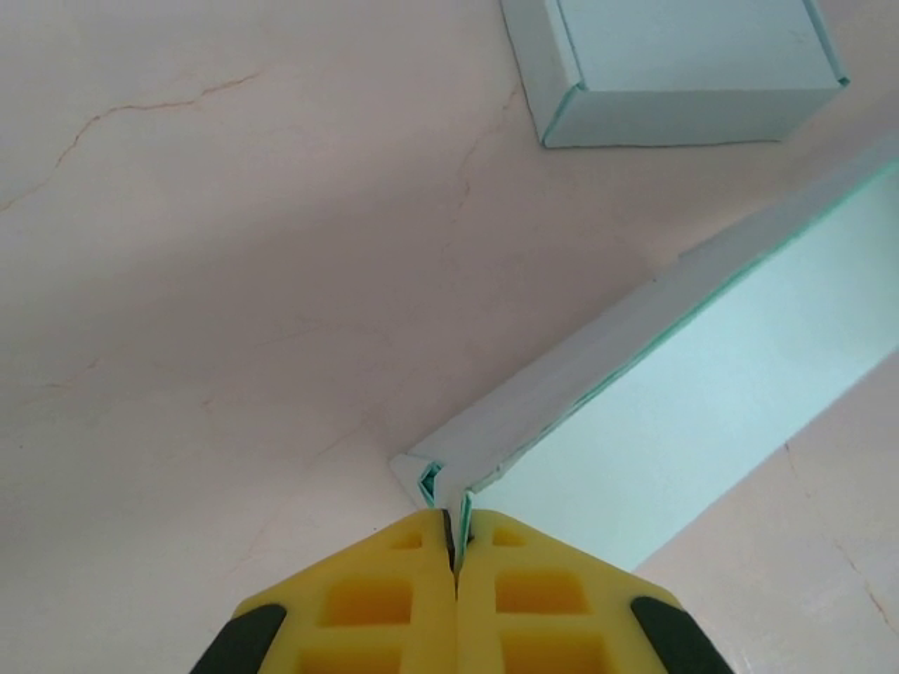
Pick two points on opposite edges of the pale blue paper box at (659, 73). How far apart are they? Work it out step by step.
Real size ≈ 16.0 cm
Edge pixels: (521, 73), (844, 73)
Size in pixels = 844 - 521 = 323 px
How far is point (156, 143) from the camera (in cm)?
22.8
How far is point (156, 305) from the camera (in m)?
0.210
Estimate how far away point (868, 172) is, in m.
0.139
